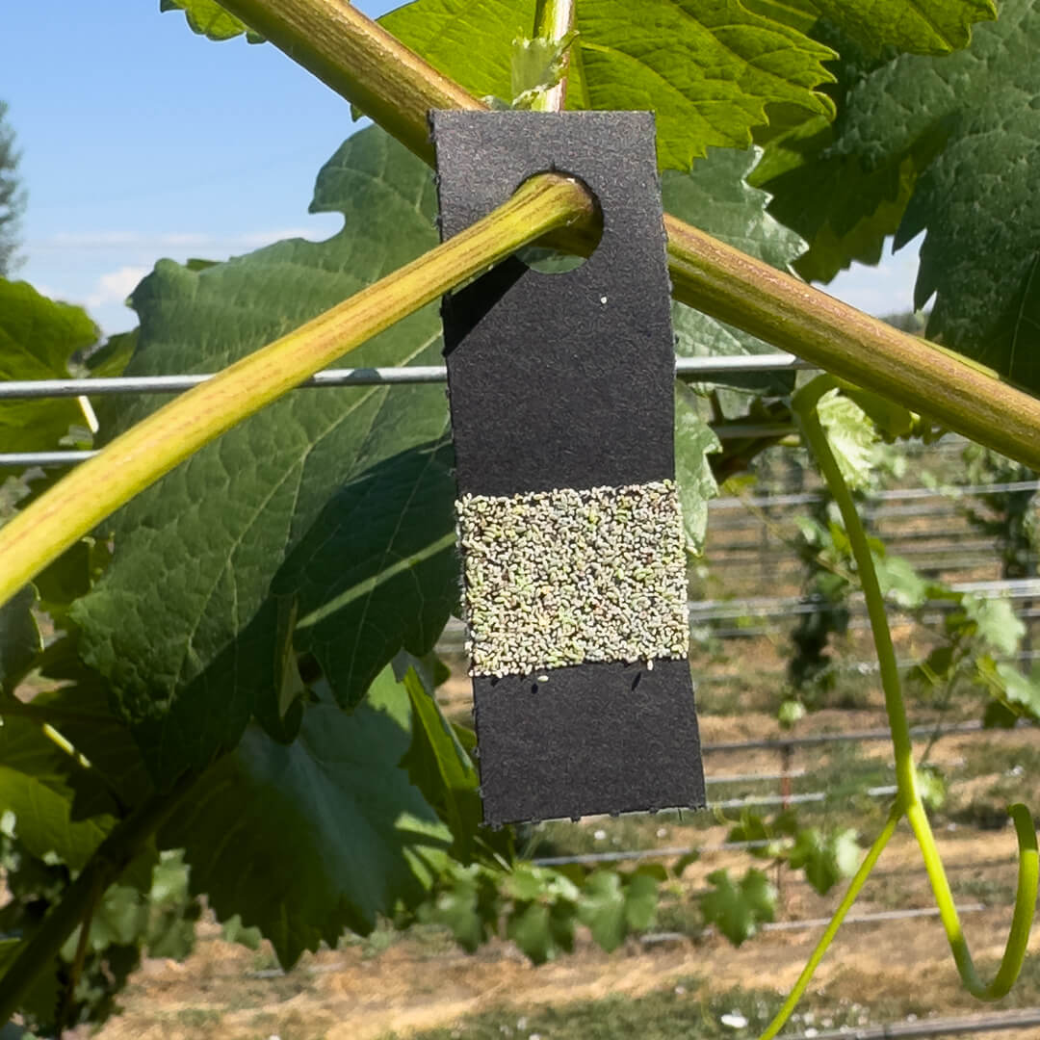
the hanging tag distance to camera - 22.5 cm.
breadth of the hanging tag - 2.2 cm.
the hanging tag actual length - 7.5 cm.
